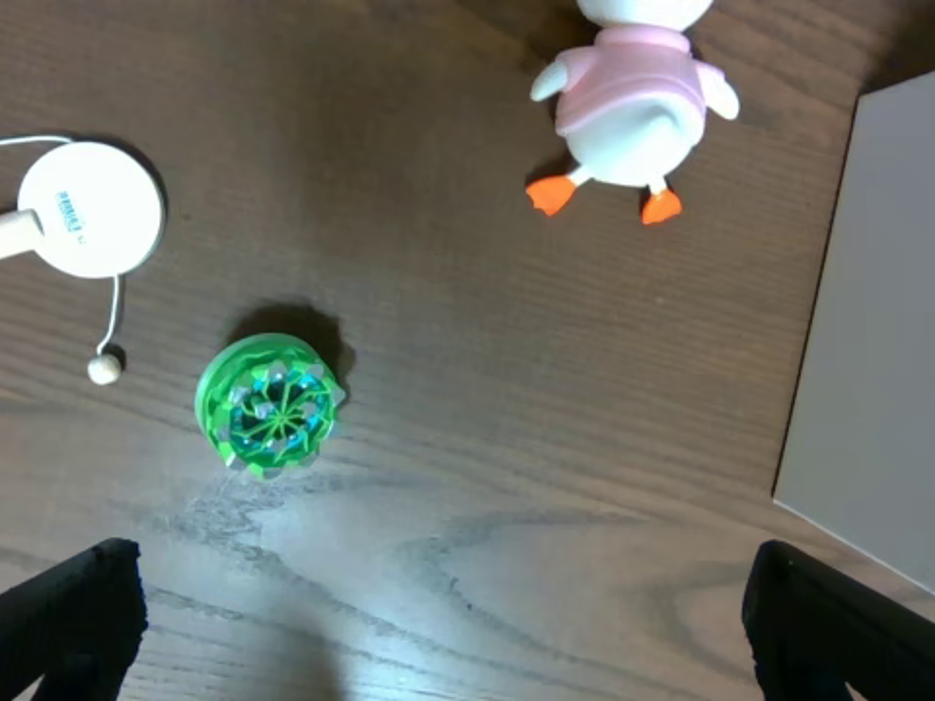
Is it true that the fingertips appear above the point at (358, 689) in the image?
yes

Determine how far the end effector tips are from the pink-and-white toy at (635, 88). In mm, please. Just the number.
188

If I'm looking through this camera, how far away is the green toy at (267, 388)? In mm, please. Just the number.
228

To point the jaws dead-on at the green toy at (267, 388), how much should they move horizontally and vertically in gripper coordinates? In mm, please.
60 to the left, then 40 down

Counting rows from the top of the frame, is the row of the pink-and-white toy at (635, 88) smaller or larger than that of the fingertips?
smaller

